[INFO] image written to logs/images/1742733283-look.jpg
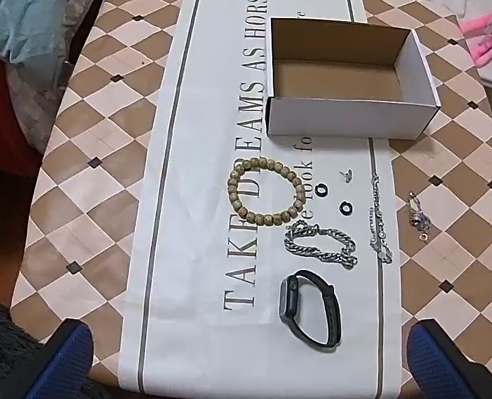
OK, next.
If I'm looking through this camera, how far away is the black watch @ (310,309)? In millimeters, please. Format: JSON {"value_mm": 349}
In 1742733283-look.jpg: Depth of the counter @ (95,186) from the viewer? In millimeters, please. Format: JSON {"value_mm": 397}
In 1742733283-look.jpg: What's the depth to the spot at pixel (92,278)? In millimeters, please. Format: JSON {"value_mm": 359}
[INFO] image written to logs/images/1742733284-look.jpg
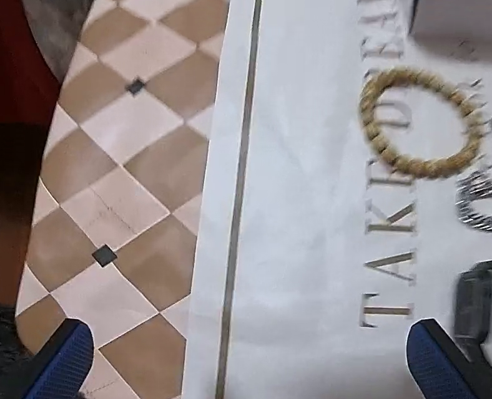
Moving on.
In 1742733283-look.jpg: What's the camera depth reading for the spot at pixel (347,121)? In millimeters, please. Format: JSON {"value_mm": 391}
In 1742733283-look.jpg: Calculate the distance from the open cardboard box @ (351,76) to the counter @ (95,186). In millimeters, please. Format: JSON {"value_mm": 333}
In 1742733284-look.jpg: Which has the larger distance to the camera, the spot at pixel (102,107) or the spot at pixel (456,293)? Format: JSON {"value": "spot at pixel (102,107)"}
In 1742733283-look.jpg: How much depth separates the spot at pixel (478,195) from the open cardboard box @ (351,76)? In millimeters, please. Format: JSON {"value_mm": 60}
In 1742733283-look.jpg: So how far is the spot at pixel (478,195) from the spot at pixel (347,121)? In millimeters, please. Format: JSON {"value_mm": 181}
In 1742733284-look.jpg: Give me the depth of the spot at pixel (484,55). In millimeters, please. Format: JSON {"value_mm": 219}
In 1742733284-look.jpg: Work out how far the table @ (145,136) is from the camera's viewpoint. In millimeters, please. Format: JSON {"value_mm": 246}
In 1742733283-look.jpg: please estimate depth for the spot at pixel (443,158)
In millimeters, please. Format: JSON {"value_mm": 411}
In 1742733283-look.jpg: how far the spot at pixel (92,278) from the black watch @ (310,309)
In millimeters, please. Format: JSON {"value_mm": 217}
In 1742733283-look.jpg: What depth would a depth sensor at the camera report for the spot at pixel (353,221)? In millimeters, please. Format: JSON {"value_mm": 382}
